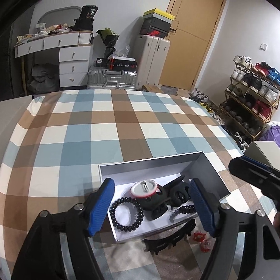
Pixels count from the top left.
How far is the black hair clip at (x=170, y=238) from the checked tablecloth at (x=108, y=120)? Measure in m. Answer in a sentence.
The real-world distance between the black hair clip at (x=170, y=238) and the checked tablecloth at (x=108, y=120) is approximately 0.302 m.
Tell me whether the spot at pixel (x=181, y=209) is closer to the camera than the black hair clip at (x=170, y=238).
nope
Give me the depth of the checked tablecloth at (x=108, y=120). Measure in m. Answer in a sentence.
In this image, the depth of the checked tablecloth at (x=108, y=120) is roughly 0.345 m.
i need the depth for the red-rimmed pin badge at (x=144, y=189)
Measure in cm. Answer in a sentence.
Looking through the camera, the red-rimmed pin badge at (x=144, y=189) is about 18.3 cm away.
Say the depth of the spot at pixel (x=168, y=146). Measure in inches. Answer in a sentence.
The distance from the camera to the spot at pixel (x=168, y=146) is 12.4 in.
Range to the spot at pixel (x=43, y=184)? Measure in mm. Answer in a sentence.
Seen from the camera, the spot at pixel (x=43, y=184) lies at a depth of 180 mm.
